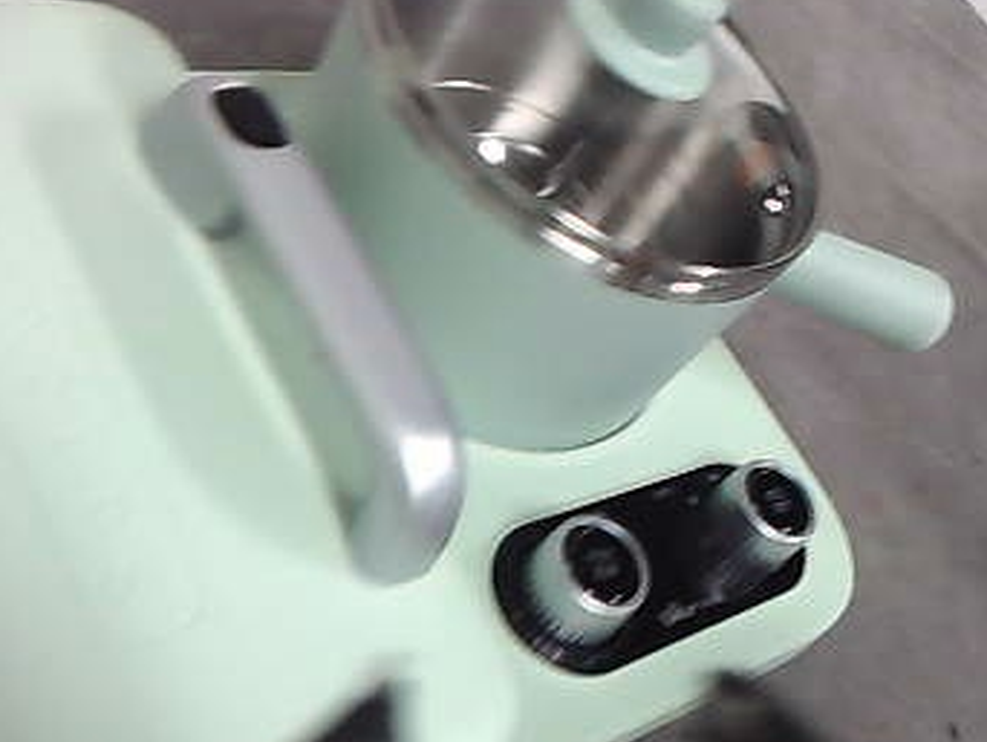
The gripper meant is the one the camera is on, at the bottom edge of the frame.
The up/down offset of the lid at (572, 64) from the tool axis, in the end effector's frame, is 0.03 m up.
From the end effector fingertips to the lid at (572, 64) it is 0.29 m.
